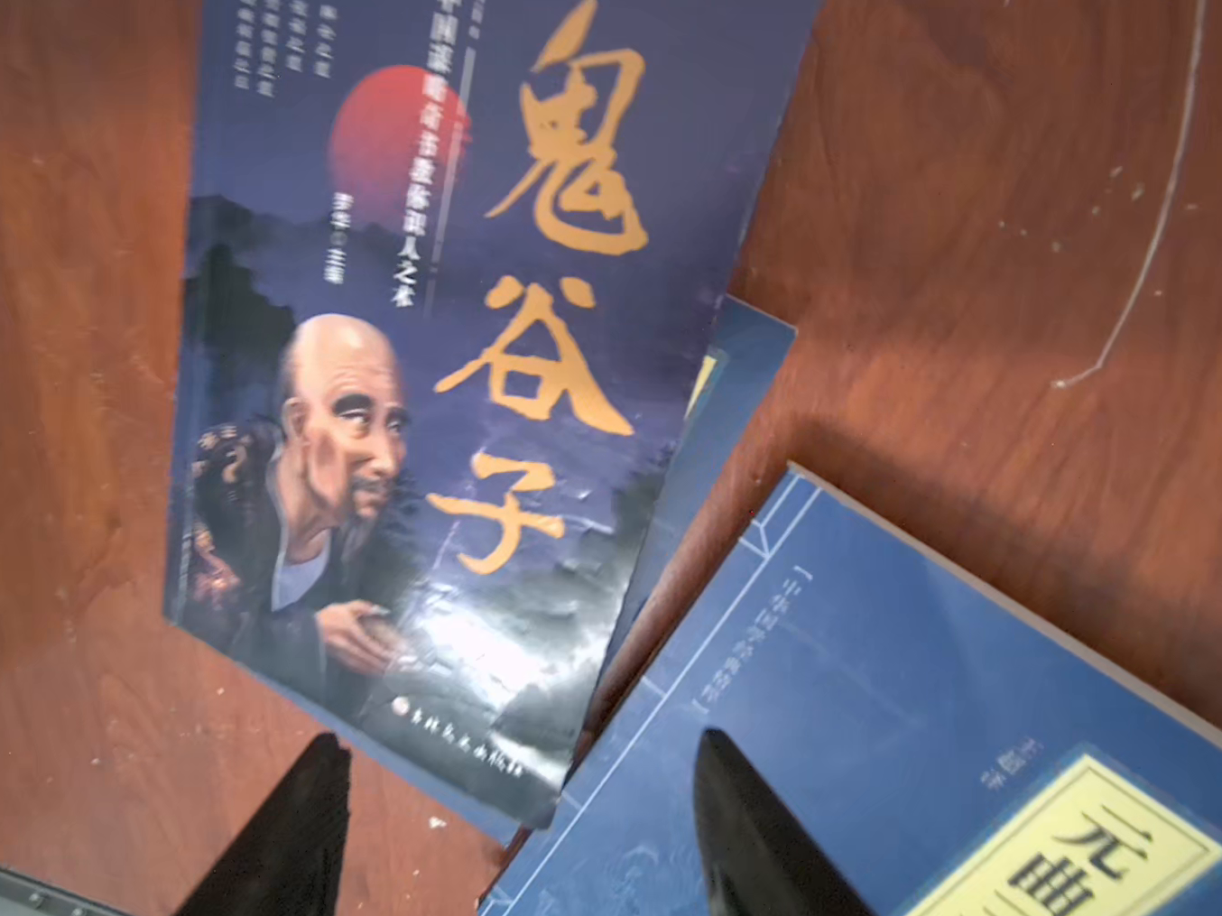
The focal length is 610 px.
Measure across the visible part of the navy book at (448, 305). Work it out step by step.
Actual size: about 14.2 cm
Edge pixels: (189, 222), (692, 385)
Size in the image = sqrt((692 - 189)^2 + (385 - 222)^2) = 529 px
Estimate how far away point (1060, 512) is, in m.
0.147
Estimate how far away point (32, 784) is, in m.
0.296
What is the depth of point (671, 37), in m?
0.125
